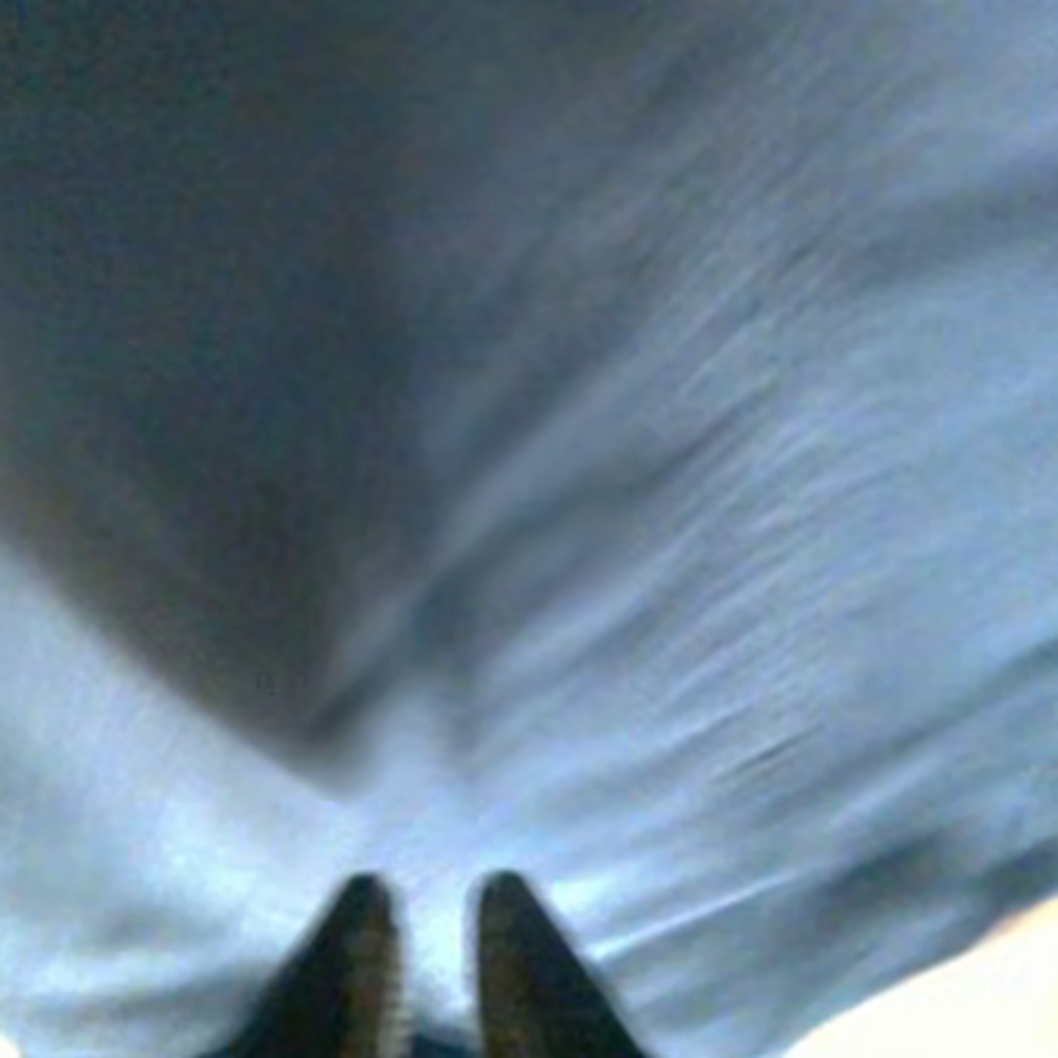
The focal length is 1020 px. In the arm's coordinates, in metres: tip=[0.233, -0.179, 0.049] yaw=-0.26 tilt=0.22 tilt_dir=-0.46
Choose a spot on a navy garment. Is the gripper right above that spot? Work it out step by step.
Navy garment: at (586, 442)
Going straight down, the gripper lands at: (343, 610)
Offset right in the image ~ 0.034 m
Offset up in the image ~ 0.024 m
Image right, in the arm's axes = (cos(yaw), sin(yaw)) = (cos(-0.26), sin(-0.26)) = (0.966, -0.257)
Image up, in the arm's axes = (-sin(yaw), cos(yaw)) = (0.257, 0.966)
Move = offset right * image right + offset up * image up = 0.034 * (0.966, -0.257) + 0.024 * (0.257, 0.966) = (0.039, 0.014) m
Target = tip + move = (0.233, -0.179) + (0.039, 0.014) = (0.272, -0.165) m
Distance to move = sqrt(0.039**2 + 0.014**2) = 0.041 m
Lined up (within 0.02 m)? 0.041 >= 0.02, so no
